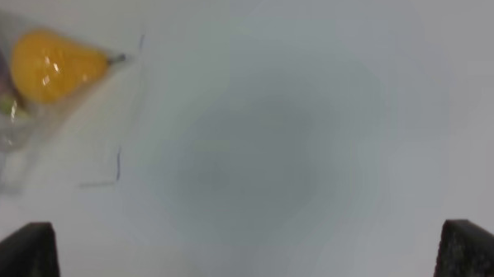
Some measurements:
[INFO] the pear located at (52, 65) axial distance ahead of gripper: 37.4 cm
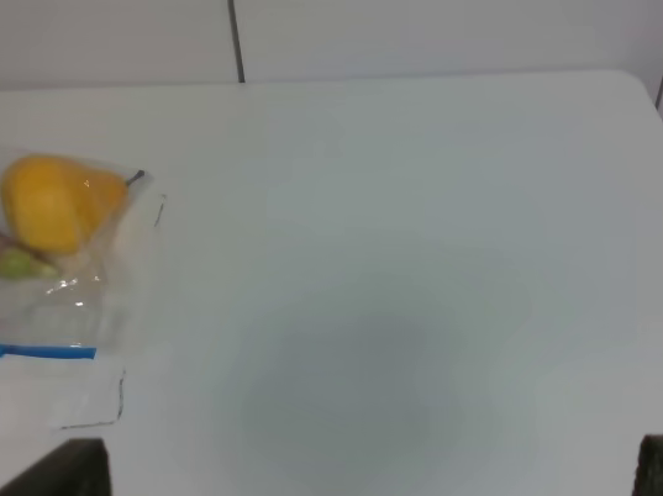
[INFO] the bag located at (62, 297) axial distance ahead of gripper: 37.4 cm
